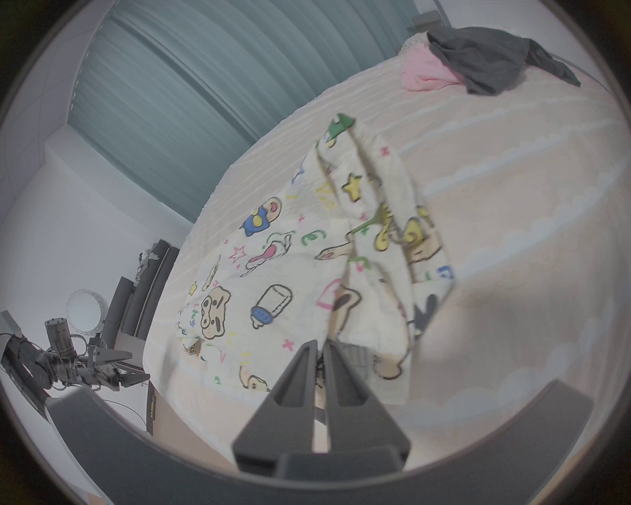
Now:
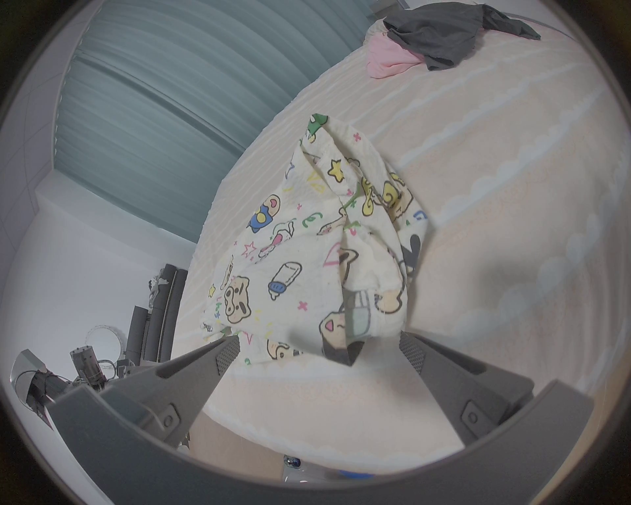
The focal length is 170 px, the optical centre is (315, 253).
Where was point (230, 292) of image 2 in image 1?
[208, 302]
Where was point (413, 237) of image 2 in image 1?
[431, 297]
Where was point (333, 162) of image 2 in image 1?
[352, 176]
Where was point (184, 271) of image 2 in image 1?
[176, 250]
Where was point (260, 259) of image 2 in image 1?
[247, 272]
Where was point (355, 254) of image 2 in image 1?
[358, 298]
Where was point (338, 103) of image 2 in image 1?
[364, 110]
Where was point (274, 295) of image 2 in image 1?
[257, 324]
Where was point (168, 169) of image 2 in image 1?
[179, 144]
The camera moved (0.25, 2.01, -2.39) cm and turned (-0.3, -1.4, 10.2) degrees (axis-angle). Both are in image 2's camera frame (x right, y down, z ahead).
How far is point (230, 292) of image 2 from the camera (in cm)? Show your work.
Same point in image 1: (208, 302)
Lens distortion: too large to triangulate
Estimated depth ~ 16.8 cm
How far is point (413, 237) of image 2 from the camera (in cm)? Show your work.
Same point in image 1: (431, 297)
Lens distortion: too large to triangulate
Estimated depth ~ 10.0 cm
